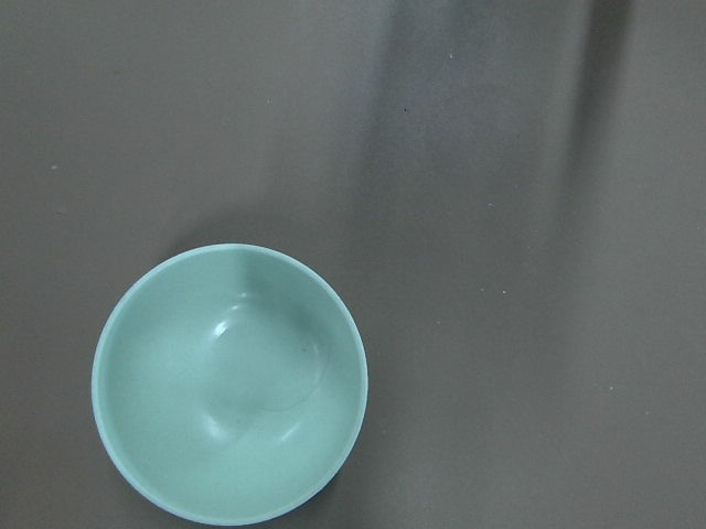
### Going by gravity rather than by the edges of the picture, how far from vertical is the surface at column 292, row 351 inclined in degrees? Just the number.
87

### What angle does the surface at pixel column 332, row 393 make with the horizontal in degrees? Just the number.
62

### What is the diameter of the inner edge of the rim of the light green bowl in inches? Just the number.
5.0

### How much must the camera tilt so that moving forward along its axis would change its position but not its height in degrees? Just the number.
85

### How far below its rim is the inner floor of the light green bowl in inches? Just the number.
1.9

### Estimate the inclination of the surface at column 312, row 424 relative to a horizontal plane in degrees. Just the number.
54

